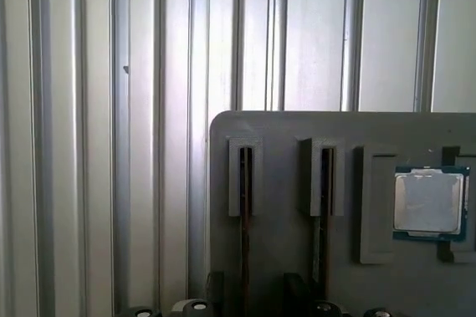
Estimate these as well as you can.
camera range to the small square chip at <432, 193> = 159 millimetres.
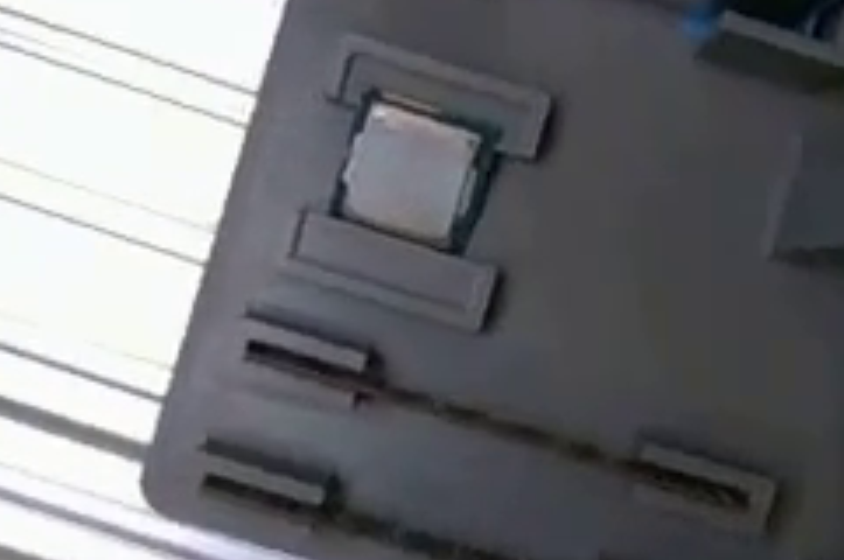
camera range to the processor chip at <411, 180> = 360 millimetres.
